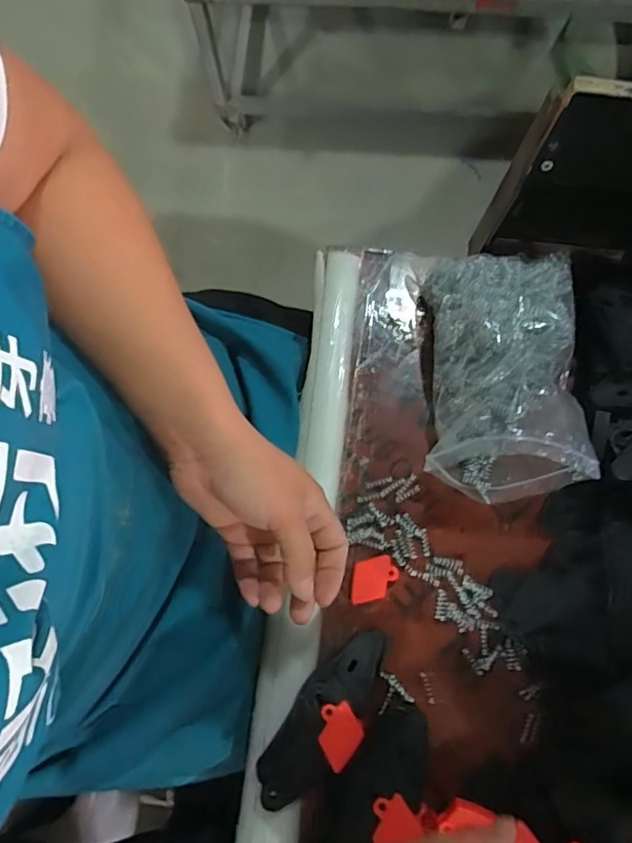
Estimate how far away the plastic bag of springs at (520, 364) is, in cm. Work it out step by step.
Edge pixels: (508, 256), (508, 503)
True size ~ 19.0 cm
Size in the image = 503 - 256 = 247 px
Focal length ~ 530 px
Depth = focal length * true size / size in the image = 530 * 19.0 / 247 = 40.8 cm
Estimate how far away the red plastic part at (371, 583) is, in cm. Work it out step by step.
Edge pixels: (374, 557), (374, 601)
True size ~ 3.4 cm
Size in the image = 601 - 557 = 44 px
Depth = focal length * true size / size in the image = 530 * 3.4 / 44 = 41.0 cm
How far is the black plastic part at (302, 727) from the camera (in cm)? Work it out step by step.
Edge pixels: (375, 631), (265, 810)
True size ~ 14.7 cm
Size in the image = sqrt((375 - 265)**2 + (810 - 631)**2) = 210 px
Depth = focal length * true size / size in the image = 530 * 14.7 / 210 = 37.1 cm
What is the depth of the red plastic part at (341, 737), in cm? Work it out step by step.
Edge pixels: (339, 702), (339, 773)
True size ~ 4.9 cm
Size in the image = 773 - 702 = 71 px
Depth = focal length * true size / size in the image = 530 * 4.9 / 71 = 36.6 cm
